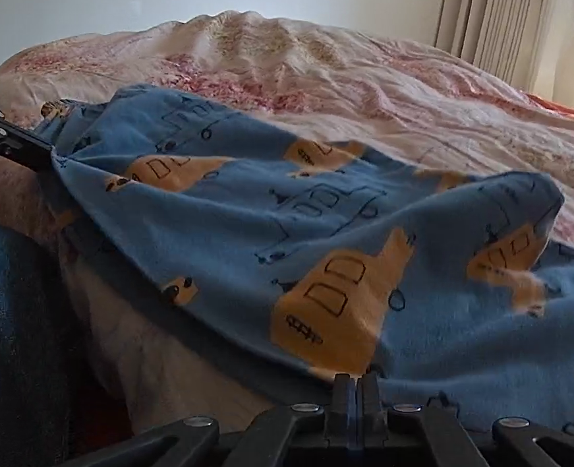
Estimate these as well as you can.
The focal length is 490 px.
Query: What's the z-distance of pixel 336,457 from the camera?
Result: 9.1 centimetres
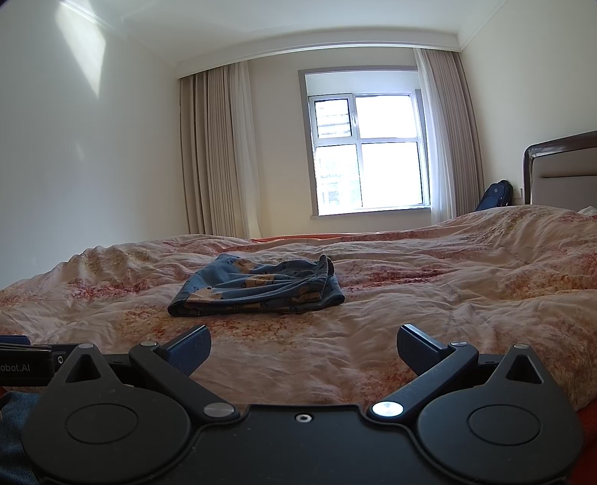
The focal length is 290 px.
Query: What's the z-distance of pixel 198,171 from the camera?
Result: 293.8 centimetres
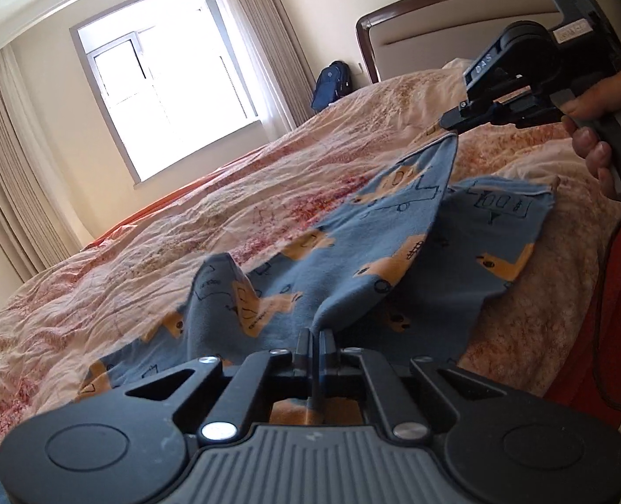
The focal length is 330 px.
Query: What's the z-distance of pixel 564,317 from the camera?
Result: 18.2 centimetres
